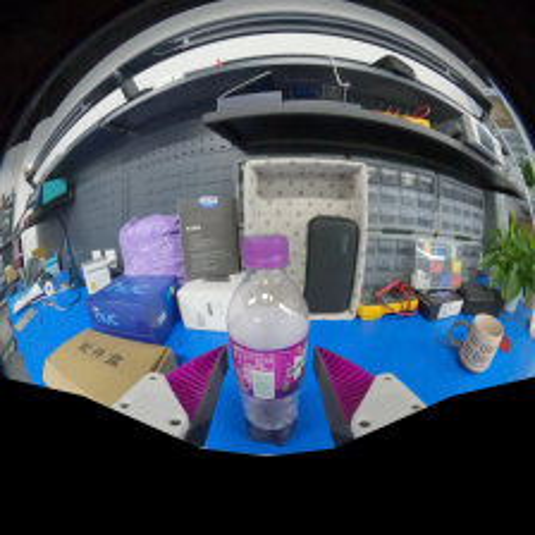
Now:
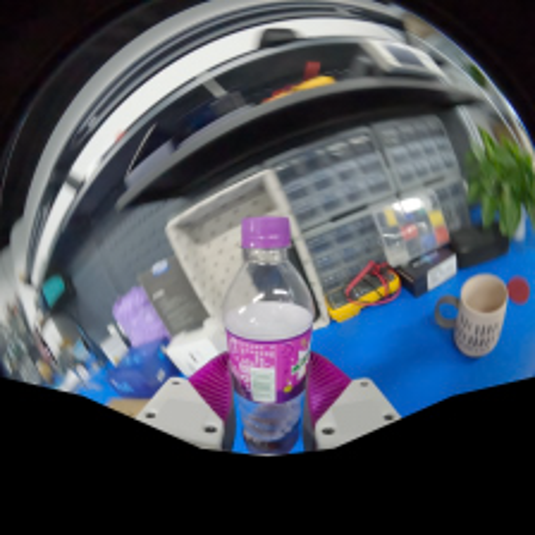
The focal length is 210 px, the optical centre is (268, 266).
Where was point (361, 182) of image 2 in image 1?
[415, 212]
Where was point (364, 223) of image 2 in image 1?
[405, 245]
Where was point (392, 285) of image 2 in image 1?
[413, 303]
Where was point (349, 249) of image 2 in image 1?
[386, 261]
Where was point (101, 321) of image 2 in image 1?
[89, 241]
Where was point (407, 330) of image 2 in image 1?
[421, 342]
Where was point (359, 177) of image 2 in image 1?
[415, 208]
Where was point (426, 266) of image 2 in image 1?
[440, 299]
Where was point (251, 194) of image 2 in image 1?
[332, 177]
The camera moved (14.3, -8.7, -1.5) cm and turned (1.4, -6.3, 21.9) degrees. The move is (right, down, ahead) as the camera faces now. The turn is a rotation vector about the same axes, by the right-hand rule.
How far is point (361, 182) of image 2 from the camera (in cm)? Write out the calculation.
Match in image 1: (415, 212)
Lens distortion: too large to triangulate
Depth by eye ≈ 41.9 cm
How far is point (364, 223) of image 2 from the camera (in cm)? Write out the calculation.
Match in image 1: (405, 245)
Lens distortion: too large to triangulate
Depth by eye ≈ 45.4 cm
